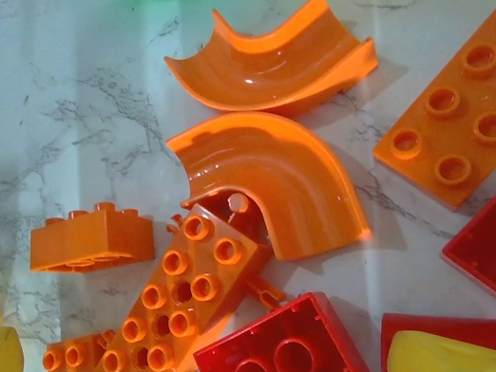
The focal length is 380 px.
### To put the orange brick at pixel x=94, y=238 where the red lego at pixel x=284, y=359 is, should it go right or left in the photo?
right

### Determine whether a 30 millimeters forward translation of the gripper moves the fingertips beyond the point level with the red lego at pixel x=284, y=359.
yes

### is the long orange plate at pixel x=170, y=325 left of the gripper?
yes

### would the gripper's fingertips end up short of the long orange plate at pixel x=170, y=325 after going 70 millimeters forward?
no

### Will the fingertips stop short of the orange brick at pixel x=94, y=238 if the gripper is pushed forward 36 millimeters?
yes

